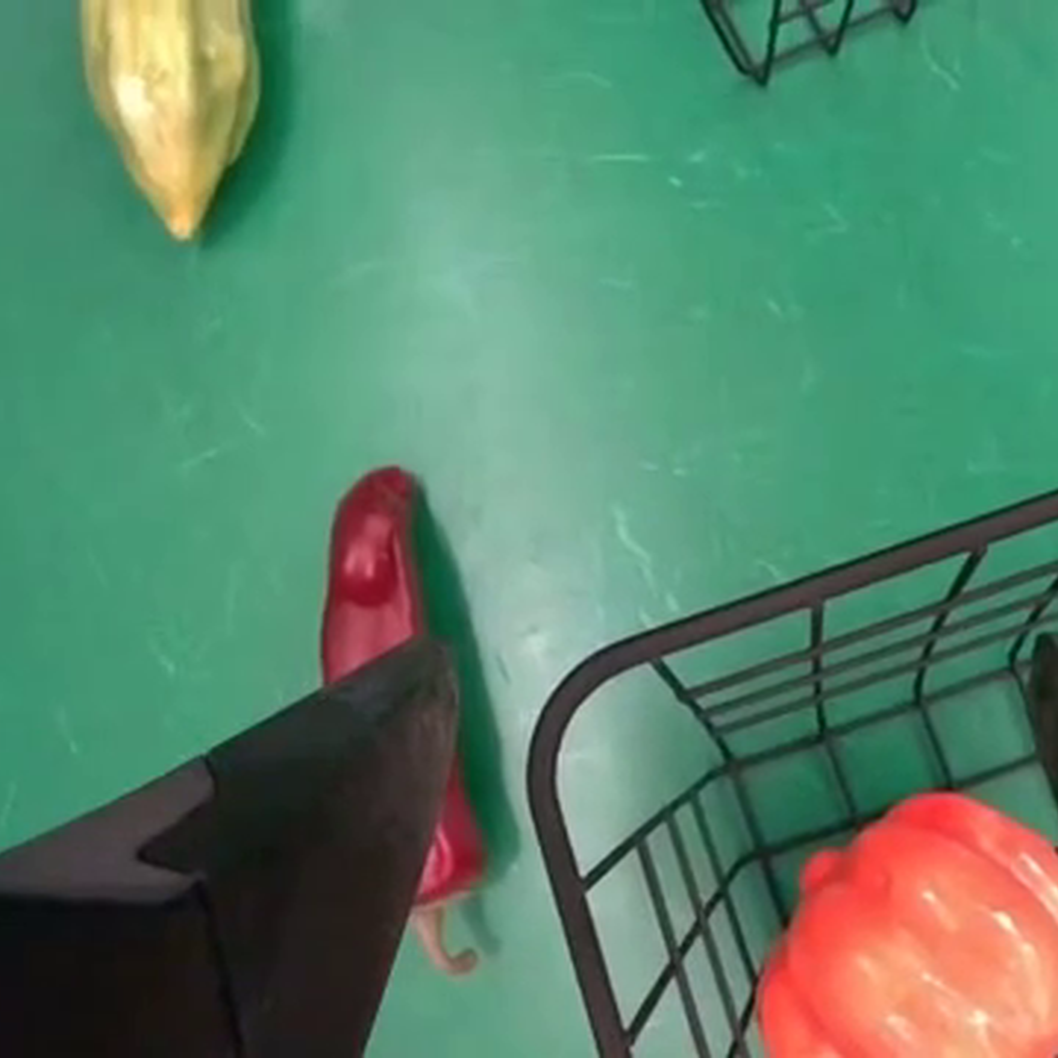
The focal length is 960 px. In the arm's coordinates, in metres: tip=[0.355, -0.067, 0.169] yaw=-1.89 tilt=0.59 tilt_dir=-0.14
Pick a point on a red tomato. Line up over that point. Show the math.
Red tomato: pixel (933, 965)
Going straight down, the gripper lands at: (784, 715)
Offset right in the picture ≈ 0.031 m
Offset up in the picture ≈ -0.051 m
Picture right, in the arm's axes = (cos(yaw), sin(yaw)) = (cos(-1.89), sin(-1.89)) = (-0.314, -0.949)
Picture up, in the arm's axes = (-sin(yaw), cos(yaw)) = (0.949, -0.314)
Move = offset right × picture right + offset up × picture up = 0.031 × (-0.314, -0.949) + (-0.051) × (0.949, -0.314) = (-0.058, -0.013) m
Goal = tip + move = (0.355, -0.067) + (-0.058, -0.013) = (0.297, -0.080) m
Length of the move = √((-0.058)² + (-0.013)²) = 0.059 m
Lined up already (within 0.02 m)? 0.059 ≥ 0.02, so no
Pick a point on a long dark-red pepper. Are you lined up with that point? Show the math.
Long dark-red pepper: pixel (371, 612)
Going straight down, the gripper lands at: (784, 715)
Offset right in the picture ≈ -0.111 m
Offset up in the picture ≈ 0.027 m
Picture right, in the arm's axes = (cos(yaw), sin(yaw)) = (cos(-1.89), sin(-1.89)) = (-0.314, -0.949)
Picture up, in the arm's axes = (-sin(yaw), cos(yaw)) = (0.949, -0.314)
Move = offset right × picture right + offset up × picture up = -0.111 × (-0.314, -0.949) + 0.027 × (0.949, -0.314) = (0.060, 0.097) m
Goal = tip + move = (0.355, -0.067) + (0.060, 0.097) = (0.415, 0.030) m
Length of the move = √(0.060² + 0.097²) = 0.114 m
Lined up (within 0.02 m)? 0.114 ≥ 0.02, so no
